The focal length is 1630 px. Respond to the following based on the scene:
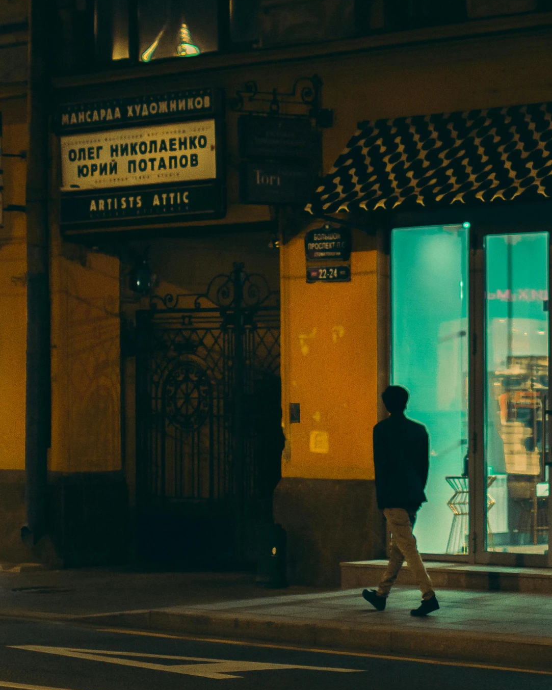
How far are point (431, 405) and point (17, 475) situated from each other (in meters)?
5.27

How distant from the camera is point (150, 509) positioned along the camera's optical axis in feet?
61.2

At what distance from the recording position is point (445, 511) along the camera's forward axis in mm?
15745

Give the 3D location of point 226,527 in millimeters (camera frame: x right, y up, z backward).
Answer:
(-549, -2005, -17969)

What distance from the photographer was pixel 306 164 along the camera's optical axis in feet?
52.7

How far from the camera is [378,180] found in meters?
15.1

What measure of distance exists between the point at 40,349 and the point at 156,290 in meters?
1.62

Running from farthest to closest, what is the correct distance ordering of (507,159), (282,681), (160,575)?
(160,575) → (507,159) → (282,681)

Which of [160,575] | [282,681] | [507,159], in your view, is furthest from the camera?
[160,575]

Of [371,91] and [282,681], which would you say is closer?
[282,681]

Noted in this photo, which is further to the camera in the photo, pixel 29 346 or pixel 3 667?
pixel 29 346

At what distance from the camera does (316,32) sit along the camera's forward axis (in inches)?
637

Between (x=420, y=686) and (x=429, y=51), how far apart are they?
287 inches

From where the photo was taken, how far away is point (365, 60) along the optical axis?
52.1 ft

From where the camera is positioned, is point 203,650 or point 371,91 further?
point 371,91

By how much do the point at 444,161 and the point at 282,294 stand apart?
2.54 meters

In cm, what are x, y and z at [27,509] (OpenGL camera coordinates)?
(-274, -182, -1801)

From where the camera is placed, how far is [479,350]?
15362mm

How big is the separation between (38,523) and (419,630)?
6.97 metres

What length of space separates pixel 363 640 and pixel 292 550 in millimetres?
4018

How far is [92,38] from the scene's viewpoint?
1867 centimetres

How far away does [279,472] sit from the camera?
17.5 meters

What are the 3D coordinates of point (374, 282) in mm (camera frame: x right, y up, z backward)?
(953, 610, -15760)
